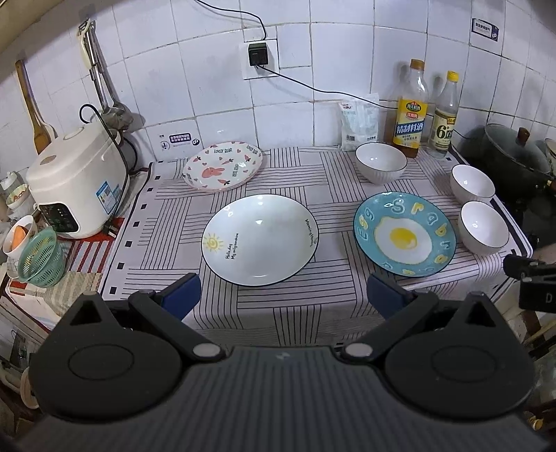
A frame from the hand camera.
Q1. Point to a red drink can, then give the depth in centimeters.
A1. I can't see the red drink can here.

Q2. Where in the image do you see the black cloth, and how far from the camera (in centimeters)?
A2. I don't see any black cloth in this image.

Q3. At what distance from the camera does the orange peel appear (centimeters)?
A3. I can't tell, because I don't see any orange peel.

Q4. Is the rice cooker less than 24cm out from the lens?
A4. no

